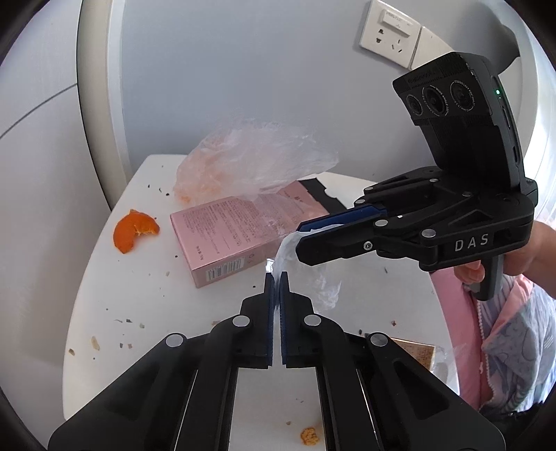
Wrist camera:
### Give me the depth of the pink carton seen at (x=239, y=232). Answer in mm. Roughly is fine. It may not be in the frame, in which case answer 'N/A'.
The depth is 162 millimetres.

### Report the depth value at the orange peel seen at (x=133, y=230). Answer in mm. Roughly is fine. It may not be in the frame, in which case answer 'N/A'.
I'd estimate 167 millimetres.

### Find the depth of point (x=147, y=121). Answer in mm. Roughly is fine.
It's about 255 millimetres away.

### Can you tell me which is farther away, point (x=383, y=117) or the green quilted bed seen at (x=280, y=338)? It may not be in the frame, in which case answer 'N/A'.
N/A

